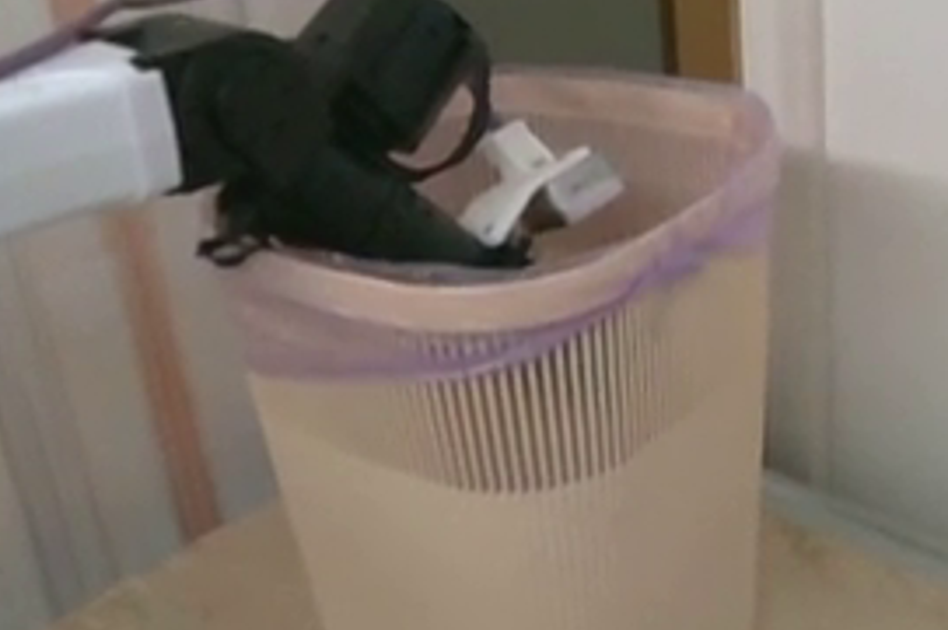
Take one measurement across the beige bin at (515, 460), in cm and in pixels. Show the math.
Real size ≈ 24.9 cm
Edges: (264, 424), (760, 448)
Size in pixels = √((760 − 264)² + (448 − 424)²) = 497 px
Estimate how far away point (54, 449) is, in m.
0.929
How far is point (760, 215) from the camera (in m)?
0.640
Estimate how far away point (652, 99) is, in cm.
73.4
